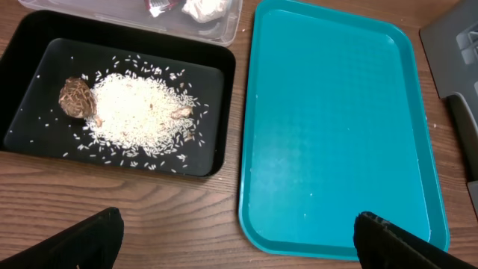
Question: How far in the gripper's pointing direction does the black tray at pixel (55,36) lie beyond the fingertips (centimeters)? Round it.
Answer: about 29 cm

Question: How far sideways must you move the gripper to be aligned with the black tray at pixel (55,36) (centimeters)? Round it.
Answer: 25 cm left

